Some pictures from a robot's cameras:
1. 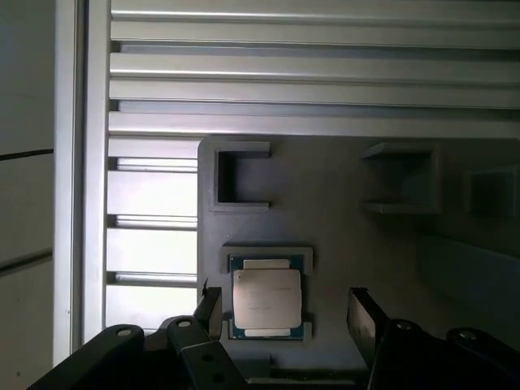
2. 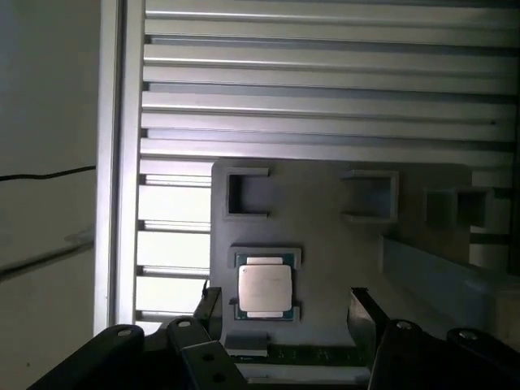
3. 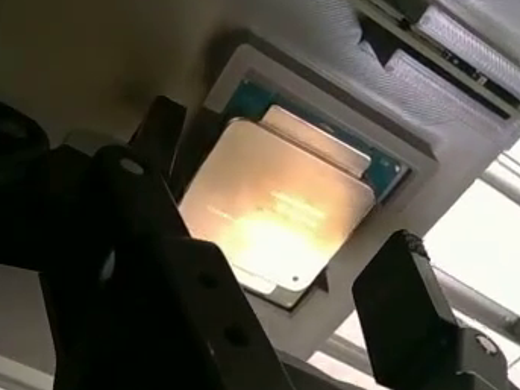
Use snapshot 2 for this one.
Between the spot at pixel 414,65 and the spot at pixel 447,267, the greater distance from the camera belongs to the spot at pixel 414,65.
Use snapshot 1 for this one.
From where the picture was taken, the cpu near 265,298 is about 19.8 centimetres away.
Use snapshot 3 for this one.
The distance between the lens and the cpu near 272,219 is 15.0 centimetres.
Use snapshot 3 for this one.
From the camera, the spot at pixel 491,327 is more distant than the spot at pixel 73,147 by 8.9 centimetres.
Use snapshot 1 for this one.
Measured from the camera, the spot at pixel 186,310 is 22.1 centimetres away.
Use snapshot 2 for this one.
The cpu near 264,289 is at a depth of 25.4 centimetres.
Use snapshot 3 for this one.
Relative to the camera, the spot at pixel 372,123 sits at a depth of 14.4 centimetres.
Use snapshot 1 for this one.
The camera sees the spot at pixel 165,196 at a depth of 22.0 centimetres.
